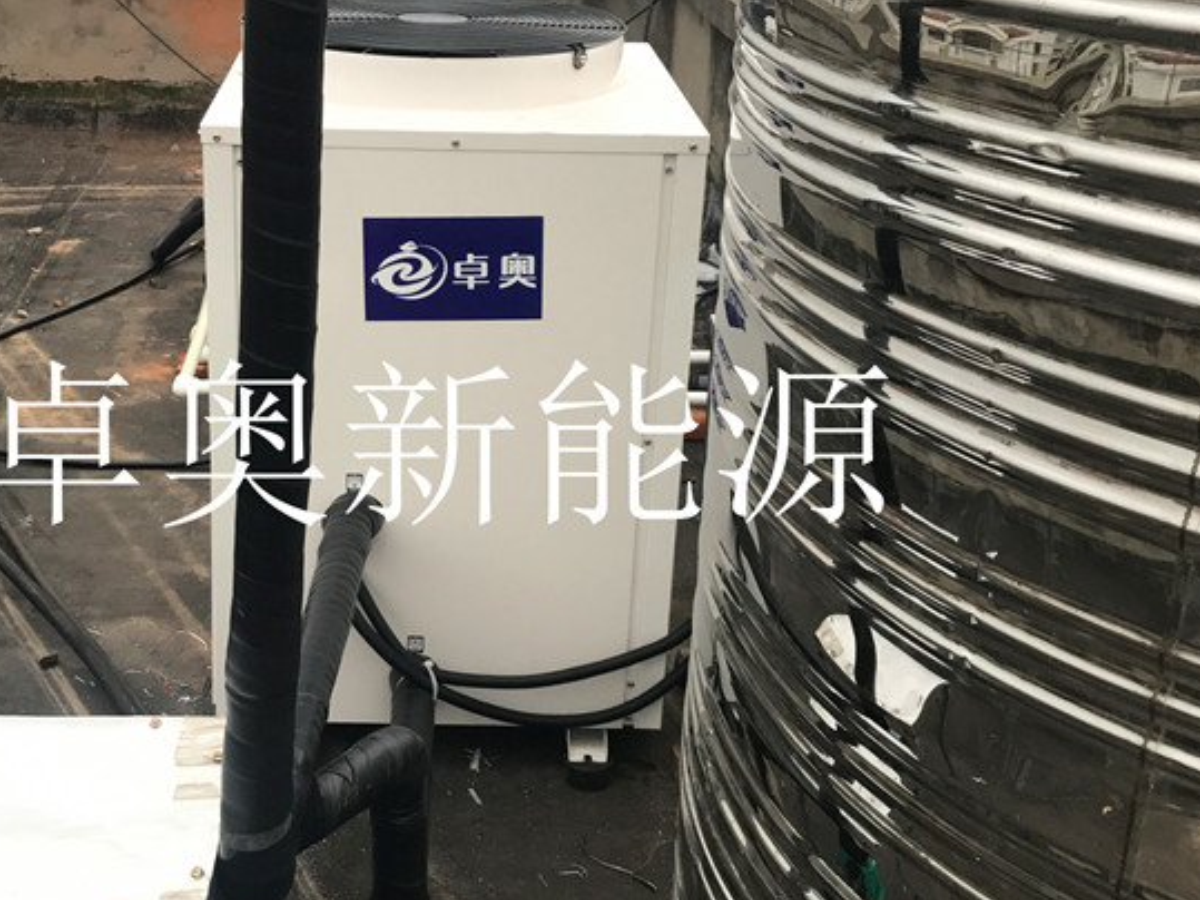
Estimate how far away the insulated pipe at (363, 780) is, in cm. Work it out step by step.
Edge pixels: (302, 800), (427, 801)
True span ≈ 14.2 cm
Span in pixels = √((427 - 302)² + (801 - 800)²) = 125 px
Focal length ≈ 1800 px
Distance = focal length × true span / span in pixels = 1800 × 14.2 / 125 = 204.5 cm
